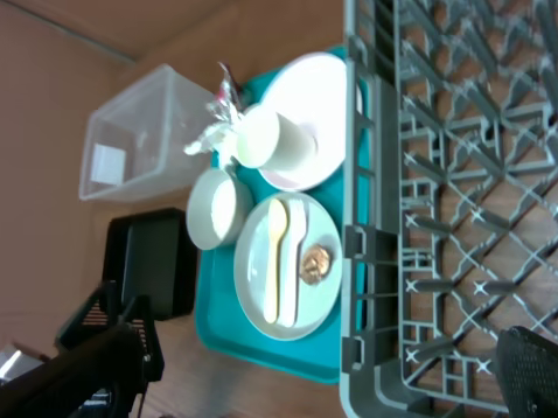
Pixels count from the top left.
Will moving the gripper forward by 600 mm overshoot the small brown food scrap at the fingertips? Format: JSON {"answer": true}
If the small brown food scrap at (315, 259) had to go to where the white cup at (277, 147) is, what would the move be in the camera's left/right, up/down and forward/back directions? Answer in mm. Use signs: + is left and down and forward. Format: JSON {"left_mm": 44, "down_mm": -131, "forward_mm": -22}
